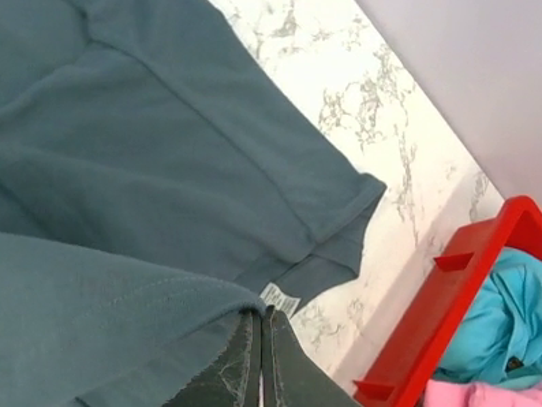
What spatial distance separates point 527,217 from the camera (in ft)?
1.547

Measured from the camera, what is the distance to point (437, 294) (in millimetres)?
456

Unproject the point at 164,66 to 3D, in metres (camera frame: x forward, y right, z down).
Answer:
(0.390, -0.076, -0.097)

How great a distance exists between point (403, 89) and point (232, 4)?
0.186 m

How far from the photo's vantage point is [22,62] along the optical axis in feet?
1.145

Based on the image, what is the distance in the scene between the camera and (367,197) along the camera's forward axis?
439 mm

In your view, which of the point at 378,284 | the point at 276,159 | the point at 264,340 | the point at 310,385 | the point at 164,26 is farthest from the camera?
the point at 378,284

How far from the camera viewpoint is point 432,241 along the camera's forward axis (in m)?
0.511

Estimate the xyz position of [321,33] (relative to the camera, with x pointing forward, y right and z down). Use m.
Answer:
(0.487, 0.045, -0.150)

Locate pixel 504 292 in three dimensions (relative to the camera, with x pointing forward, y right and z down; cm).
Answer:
(45.8, 20.3, 7.8)

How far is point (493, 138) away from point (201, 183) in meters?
0.314

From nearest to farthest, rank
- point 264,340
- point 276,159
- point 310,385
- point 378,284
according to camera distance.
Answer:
point 310,385
point 264,340
point 276,159
point 378,284

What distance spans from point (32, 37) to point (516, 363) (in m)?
0.441

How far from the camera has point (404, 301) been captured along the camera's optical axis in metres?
0.480

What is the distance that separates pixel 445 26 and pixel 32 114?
0.353m

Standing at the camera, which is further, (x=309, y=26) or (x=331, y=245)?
(x=309, y=26)

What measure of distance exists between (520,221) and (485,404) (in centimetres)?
18.5

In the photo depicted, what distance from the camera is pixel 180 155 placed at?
384 millimetres

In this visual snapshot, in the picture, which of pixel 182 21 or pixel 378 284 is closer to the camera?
pixel 182 21

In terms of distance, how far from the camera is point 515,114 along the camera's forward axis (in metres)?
0.503

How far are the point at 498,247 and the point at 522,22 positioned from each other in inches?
7.22

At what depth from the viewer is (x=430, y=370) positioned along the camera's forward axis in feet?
1.240

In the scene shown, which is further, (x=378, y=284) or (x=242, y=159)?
(x=378, y=284)
